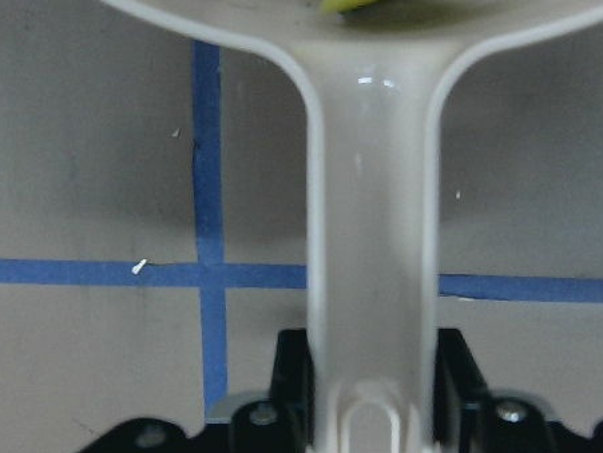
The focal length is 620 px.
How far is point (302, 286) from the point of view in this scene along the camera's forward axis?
242 millimetres

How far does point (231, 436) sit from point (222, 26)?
9.8cm

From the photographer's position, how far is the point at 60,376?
0.823ft

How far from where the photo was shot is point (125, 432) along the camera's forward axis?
0.337 ft

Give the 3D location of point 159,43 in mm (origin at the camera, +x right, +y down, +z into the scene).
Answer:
(-51, -66, 227)

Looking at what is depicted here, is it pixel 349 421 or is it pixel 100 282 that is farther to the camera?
pixel 100 282

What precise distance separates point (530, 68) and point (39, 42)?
0.18 meters

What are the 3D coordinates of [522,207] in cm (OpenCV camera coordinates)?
(8.4, -0.7, 23.3)

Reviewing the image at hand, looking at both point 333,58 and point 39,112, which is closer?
point 333,58

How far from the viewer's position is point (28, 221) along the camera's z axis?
0.787 ft

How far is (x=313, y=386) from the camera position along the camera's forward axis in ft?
0.47

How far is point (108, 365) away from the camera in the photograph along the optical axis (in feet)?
0.82

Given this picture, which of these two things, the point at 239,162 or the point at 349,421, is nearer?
the point at 349,421

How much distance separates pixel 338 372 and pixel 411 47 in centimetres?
8.1

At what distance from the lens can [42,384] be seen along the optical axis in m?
0.25

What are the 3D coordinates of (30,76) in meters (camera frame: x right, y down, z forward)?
(-0.099, -0.055, 0.230)

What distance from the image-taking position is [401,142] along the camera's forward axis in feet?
0.49

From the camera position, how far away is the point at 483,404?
0.364 ft

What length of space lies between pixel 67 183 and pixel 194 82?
6.2cm

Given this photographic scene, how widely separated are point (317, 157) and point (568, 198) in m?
0.13

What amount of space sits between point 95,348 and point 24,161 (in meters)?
0.08
